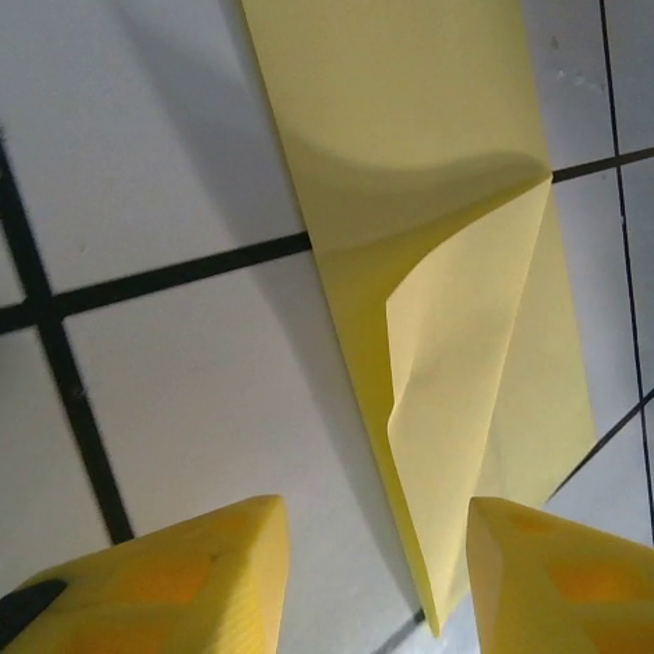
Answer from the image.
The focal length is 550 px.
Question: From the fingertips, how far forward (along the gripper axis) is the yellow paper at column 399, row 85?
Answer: 2.9 inches

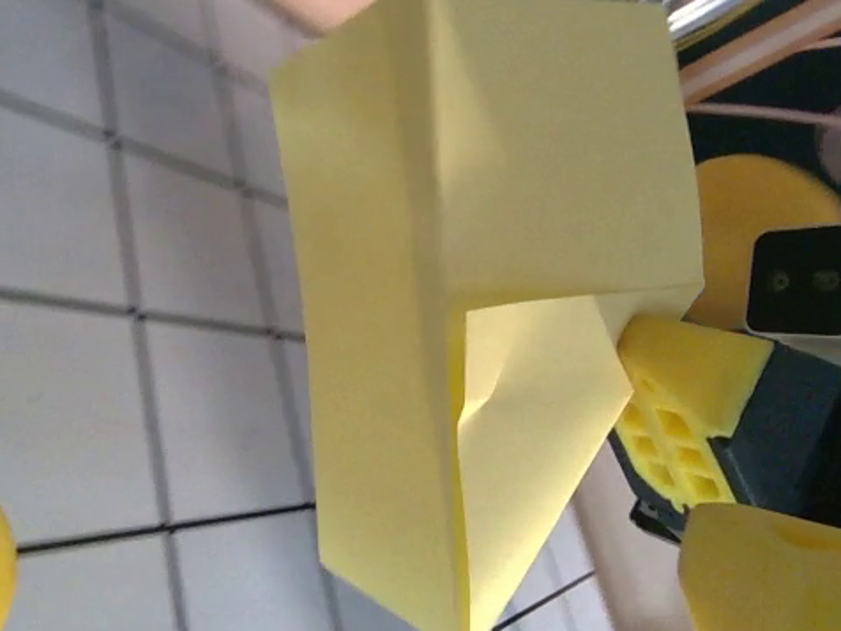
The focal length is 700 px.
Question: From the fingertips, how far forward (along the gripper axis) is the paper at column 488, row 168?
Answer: 4.8 inches

